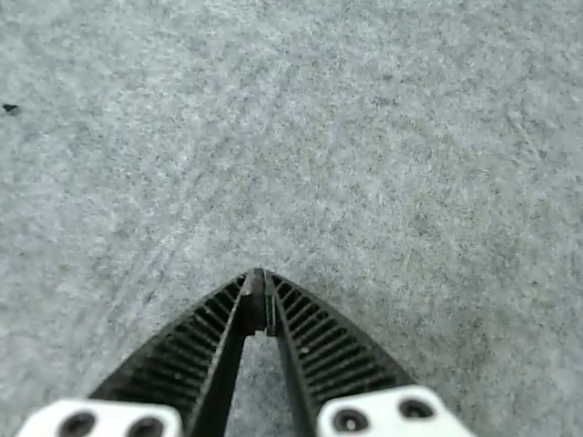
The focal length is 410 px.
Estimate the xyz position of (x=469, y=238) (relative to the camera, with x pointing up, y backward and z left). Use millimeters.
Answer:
(-10, -167, -75)

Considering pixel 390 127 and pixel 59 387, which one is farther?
pixel 390 127

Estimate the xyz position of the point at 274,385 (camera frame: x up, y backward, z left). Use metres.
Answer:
(-0.061, -0.148, 0.003)

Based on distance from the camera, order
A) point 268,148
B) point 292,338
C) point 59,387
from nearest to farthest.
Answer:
1. point 292,338
2. point 59,387
3. point 268,148

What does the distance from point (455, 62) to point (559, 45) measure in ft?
0.178

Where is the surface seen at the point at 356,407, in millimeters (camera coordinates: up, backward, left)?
(-34, -73, -13)

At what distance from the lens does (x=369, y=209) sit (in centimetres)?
17.0

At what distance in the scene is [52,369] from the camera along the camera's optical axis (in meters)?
0.148

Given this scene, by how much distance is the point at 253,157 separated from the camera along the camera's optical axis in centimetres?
17.5

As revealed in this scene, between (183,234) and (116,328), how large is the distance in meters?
0.042

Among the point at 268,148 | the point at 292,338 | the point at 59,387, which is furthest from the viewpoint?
the point at 268,148

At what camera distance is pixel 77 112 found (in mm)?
179

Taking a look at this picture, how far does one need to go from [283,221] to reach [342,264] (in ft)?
0.095

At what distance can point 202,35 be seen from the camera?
19.3cm

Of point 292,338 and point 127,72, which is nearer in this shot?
point 292,338

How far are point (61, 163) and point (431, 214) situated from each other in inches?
6.03

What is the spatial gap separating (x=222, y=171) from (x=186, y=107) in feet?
0.113

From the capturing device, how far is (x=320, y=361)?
0.289ft

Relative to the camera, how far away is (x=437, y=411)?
0.238 ft

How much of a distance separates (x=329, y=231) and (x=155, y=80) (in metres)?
0.102

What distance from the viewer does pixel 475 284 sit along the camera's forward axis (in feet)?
0.528

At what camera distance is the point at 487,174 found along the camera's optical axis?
0.176 metres
